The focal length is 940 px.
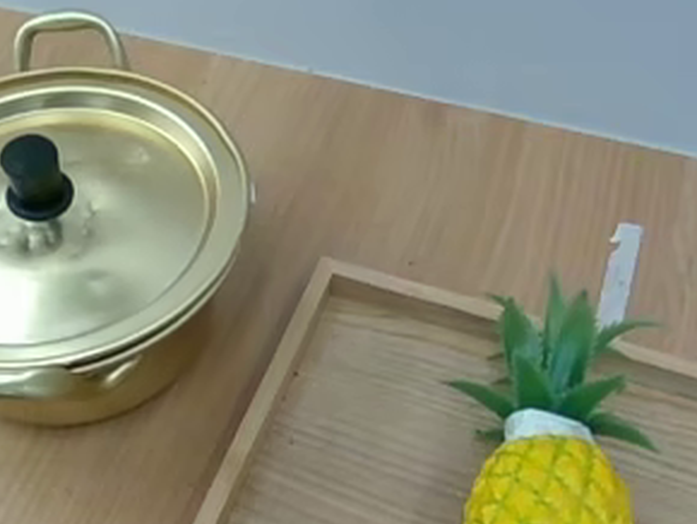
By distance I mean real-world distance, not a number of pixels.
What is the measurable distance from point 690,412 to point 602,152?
163 mm

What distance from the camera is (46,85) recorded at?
42.3cm

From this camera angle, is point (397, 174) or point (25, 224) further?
point (397, 174)

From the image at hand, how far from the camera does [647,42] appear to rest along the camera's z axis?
18.80 inches

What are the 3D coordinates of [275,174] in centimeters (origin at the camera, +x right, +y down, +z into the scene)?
(-3.9, -4.5, 49.4)

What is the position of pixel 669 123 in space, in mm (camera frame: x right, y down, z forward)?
(159, -67, 505)

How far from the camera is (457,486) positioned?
14.64 inches

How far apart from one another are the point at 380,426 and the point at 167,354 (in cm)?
9.4

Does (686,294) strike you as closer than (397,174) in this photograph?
Yes

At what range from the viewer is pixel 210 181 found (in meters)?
0.39

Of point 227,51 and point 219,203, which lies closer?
point 219,203

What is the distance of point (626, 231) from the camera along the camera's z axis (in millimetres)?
477

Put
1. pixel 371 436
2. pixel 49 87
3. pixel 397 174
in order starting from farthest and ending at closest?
pixel 397 174, pixel 49 87, pixel 371 436

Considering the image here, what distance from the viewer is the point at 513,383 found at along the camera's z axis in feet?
1.15

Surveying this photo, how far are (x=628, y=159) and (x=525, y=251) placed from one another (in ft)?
0.28

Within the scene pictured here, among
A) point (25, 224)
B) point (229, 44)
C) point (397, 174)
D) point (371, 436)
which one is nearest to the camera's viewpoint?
point (25, 224)

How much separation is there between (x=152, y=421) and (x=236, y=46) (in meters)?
0.25

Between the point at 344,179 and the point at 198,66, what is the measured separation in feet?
0.40

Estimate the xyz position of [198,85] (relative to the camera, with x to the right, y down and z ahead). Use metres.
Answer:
(-0.086, -0.099, 0.538)

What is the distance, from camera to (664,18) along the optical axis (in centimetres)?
46.6

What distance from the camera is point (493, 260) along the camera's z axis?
0.46 meters

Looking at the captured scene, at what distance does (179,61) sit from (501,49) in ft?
0.59

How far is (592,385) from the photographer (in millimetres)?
348
